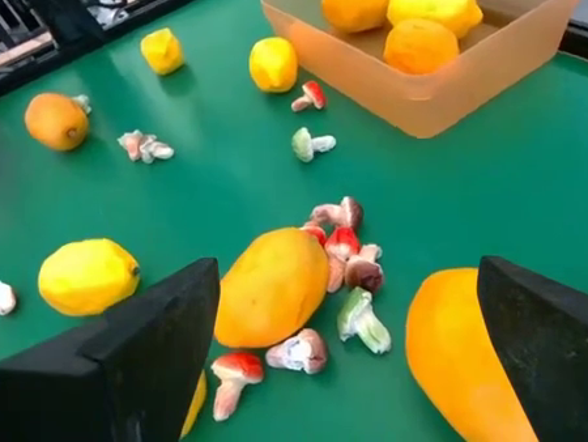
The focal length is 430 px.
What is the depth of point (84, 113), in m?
0.468
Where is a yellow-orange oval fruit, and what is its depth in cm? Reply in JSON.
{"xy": [273, 287], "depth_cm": 23.2}
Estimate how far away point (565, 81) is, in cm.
36.3
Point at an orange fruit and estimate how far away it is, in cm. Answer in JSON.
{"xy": [421, 43], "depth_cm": 35.5}
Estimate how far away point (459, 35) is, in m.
0.415
